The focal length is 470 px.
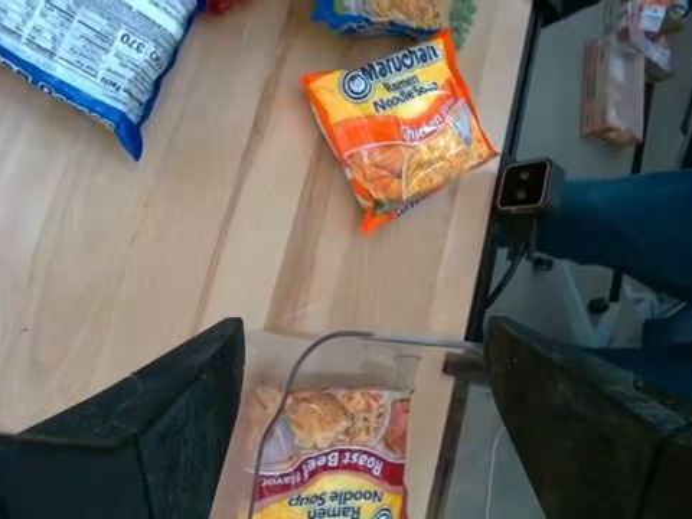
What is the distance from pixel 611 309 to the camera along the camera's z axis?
1.869 meters

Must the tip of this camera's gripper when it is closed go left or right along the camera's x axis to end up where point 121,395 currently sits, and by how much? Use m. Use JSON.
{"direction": "left", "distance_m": 0.039}

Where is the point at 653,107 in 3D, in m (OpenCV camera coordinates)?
(1.401, -0.694, 2.182)

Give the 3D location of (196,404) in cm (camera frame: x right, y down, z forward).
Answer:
(-2.5, 2.4, 7.6)

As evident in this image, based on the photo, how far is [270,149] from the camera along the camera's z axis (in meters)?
0.313

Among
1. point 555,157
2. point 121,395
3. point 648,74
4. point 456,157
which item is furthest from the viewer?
point 648,74

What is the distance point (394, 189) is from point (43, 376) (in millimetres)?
240

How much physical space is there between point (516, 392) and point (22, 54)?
256mm

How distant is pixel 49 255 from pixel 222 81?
148mm

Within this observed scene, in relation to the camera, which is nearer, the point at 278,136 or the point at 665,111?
the point at 278,136

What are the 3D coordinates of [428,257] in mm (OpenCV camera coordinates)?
(67, -2, 385)

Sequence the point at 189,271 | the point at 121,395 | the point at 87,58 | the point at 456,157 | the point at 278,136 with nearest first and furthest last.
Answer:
the point at 121,395, the point at 87,58, the point at 189,271, the point at 278,136, the point at 456,157

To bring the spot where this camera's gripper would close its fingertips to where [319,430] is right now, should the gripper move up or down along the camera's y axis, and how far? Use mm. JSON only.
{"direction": "down", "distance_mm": 80}

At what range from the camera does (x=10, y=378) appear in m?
0.230

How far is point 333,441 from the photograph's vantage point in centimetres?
27.6

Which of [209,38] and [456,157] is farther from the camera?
[456,157]

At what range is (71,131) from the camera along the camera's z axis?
249 millimetres

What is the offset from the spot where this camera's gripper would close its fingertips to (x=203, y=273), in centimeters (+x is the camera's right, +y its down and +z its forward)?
(-9.3, -1.2, 17.6)

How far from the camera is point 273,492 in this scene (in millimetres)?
257

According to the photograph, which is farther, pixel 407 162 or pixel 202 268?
pixel 407 162

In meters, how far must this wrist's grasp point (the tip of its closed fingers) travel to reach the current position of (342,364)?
0.235

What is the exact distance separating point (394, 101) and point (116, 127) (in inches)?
7.20

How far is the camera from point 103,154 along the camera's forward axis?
0.257 meters

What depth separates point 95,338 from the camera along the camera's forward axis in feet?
0.828

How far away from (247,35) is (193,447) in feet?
0.970

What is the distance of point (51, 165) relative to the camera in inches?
9.58

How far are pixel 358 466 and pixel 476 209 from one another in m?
0.240
